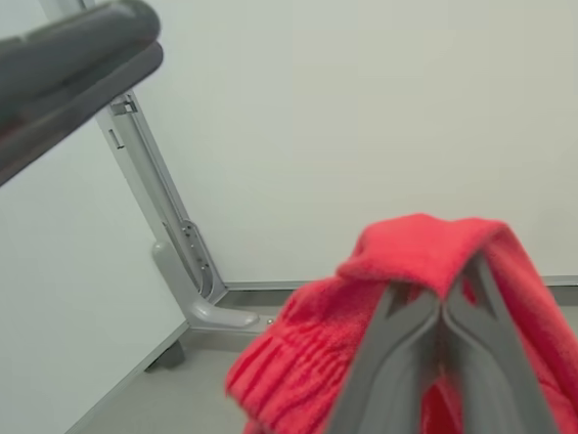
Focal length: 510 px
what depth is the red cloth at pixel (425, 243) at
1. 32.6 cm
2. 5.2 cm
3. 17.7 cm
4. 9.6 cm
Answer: 4.
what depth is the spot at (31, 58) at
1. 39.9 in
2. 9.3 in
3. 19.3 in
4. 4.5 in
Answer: 4.
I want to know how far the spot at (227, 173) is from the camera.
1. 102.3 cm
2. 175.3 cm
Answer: 1.
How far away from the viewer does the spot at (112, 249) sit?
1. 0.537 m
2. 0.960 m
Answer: 2.
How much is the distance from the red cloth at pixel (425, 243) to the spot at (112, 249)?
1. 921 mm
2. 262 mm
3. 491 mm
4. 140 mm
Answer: 1.
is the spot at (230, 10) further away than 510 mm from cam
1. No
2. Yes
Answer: 2.
